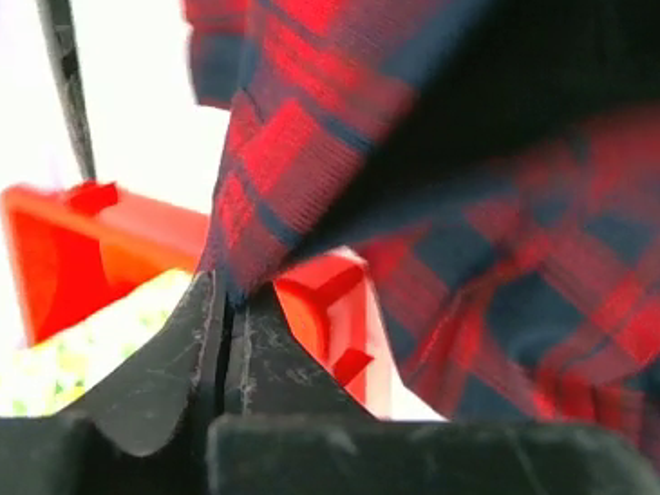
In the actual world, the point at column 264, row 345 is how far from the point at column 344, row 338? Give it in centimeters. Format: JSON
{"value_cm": 32.2}
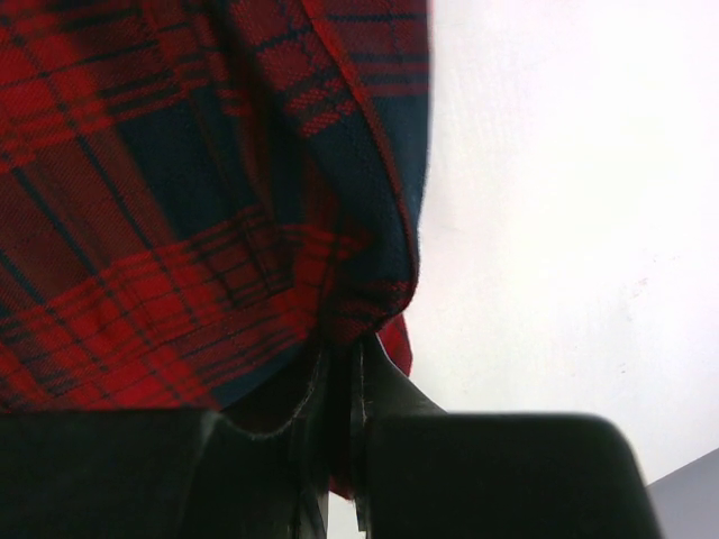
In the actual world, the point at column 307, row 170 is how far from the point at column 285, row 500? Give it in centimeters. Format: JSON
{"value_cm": 10.8}
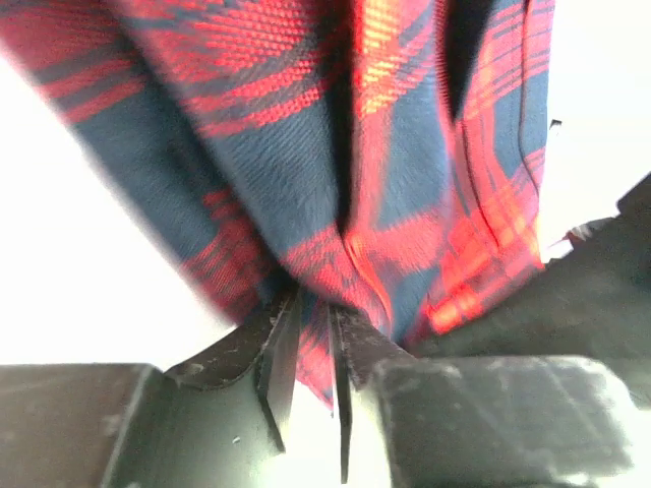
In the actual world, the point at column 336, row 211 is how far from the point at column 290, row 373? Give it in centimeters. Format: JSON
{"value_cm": 5.3}
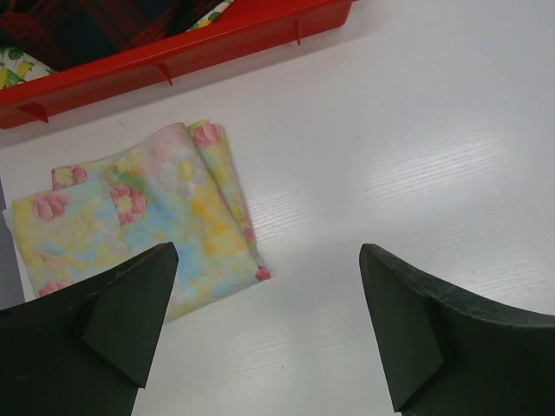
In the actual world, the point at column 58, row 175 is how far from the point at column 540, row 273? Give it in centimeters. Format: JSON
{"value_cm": 51.3}
